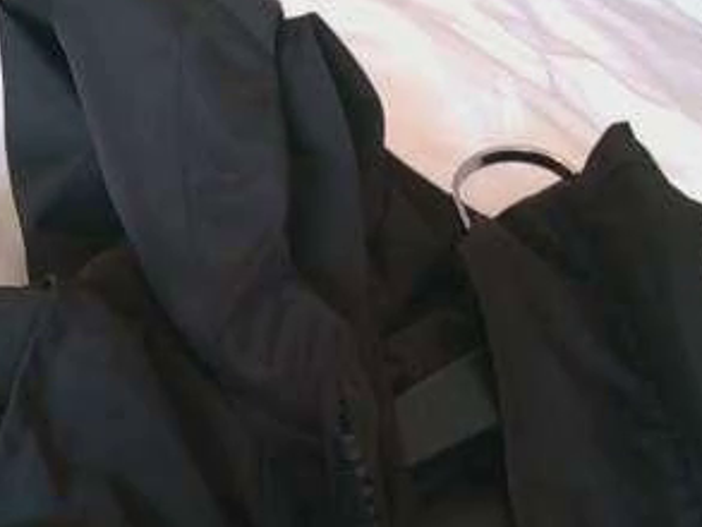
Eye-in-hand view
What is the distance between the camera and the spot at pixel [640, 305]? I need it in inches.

12.1

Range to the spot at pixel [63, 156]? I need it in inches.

11.2

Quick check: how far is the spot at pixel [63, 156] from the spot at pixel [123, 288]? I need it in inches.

2.3

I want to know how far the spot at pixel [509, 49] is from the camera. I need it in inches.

23.8

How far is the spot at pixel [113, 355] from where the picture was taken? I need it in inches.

9.1

